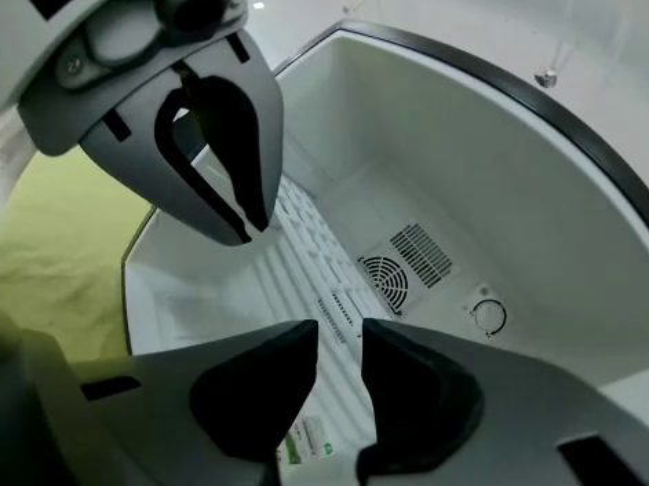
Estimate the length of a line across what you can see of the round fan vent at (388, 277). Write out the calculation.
Actual size ≈ 7.5 cm
Endpoints: (374, 256), (404, 300)
Size in pixels = √((404 − 374)² + (300 − 256)²) = 53 px
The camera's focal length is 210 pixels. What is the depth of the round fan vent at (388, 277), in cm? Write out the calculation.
Depth = focal length × actual size ÷ size in pixels = 210 × 7.5 ÷ 53 = 29.7 cm
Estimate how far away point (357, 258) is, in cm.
30.4
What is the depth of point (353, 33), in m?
0.164
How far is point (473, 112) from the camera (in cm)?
11.2
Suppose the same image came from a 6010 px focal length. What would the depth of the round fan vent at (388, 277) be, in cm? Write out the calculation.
Depth = focal length × actual size ÷ size in pixels = 6010 × 7.5 ÷ 53 = 850.5 cm
